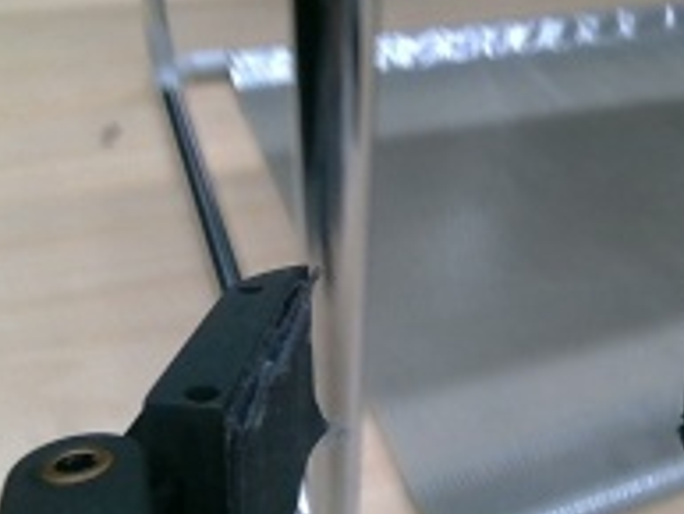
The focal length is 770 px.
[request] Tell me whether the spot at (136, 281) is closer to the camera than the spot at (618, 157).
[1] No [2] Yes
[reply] [2] Yes
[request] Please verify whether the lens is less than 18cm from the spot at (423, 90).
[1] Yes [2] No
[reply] [2] No
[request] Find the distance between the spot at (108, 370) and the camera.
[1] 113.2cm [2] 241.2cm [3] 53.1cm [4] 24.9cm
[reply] [4] 24.9cm
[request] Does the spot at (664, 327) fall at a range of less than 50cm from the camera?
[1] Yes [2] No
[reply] [1] Yes
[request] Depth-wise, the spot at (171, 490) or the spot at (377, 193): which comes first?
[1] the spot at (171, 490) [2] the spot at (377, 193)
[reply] [1] the spot at (171, 490)
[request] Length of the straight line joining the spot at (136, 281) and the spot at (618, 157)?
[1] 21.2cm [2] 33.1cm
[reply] [1] 21.2cm
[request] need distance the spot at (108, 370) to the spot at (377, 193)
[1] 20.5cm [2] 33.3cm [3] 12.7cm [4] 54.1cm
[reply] [3] 12.7cm
